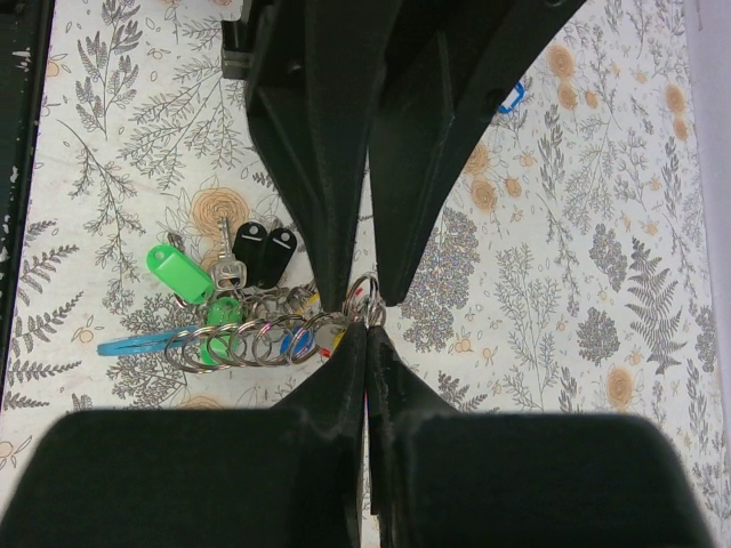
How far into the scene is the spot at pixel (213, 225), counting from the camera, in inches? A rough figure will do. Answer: Around 12in
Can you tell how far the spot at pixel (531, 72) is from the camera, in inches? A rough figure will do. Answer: Around 18in
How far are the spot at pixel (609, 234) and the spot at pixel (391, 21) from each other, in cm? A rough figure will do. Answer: Around 47cm
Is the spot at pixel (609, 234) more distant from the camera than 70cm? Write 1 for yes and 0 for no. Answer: 0
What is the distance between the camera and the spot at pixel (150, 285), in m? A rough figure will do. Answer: Around 0.29m
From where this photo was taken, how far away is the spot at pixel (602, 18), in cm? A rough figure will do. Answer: Around 53cm
